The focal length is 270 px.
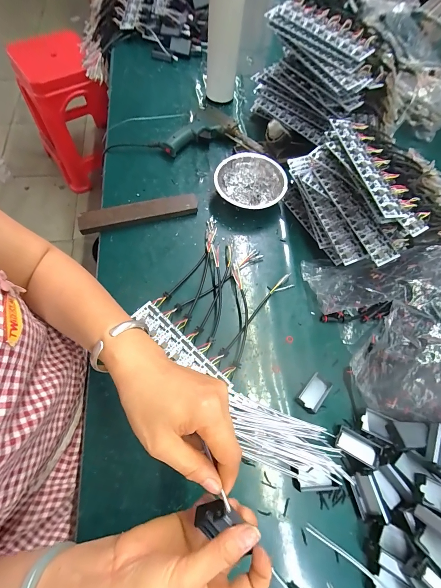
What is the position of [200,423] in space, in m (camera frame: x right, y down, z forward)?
(-0.014, 0.093, 0.196)

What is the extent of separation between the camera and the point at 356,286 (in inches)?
15.74

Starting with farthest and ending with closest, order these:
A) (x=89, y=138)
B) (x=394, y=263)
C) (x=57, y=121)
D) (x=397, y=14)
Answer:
(x=89, y=138) → (x=57, y=121) → (x=397, y=14) → (x=394, y=263)

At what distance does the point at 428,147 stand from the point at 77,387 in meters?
0.979

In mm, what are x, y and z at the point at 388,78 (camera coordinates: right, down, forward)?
(315, -405, 513)

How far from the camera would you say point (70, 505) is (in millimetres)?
387

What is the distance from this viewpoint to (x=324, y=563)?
0.318 m

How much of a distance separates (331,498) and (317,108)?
627 mm

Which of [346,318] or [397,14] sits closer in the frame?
[346,318]

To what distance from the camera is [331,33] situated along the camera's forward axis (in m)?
0.429

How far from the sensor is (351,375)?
39.4cm

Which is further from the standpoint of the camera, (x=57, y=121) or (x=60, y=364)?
(x=57, y=121)

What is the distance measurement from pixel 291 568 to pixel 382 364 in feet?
0.907

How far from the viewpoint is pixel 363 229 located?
15.68 inches

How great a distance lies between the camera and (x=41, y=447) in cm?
29.3

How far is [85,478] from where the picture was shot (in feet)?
1.073

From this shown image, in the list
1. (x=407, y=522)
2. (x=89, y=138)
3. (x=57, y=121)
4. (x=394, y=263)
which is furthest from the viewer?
(x=89, y=138)

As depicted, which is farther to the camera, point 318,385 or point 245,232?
point 245,232

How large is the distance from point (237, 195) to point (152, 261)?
8.20 inches

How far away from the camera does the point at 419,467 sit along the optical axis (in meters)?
0.335

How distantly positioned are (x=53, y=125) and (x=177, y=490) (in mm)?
1312

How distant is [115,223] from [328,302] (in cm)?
36.5

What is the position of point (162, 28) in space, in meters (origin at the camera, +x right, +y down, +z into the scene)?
(-0.137, -0.627, 0.646)
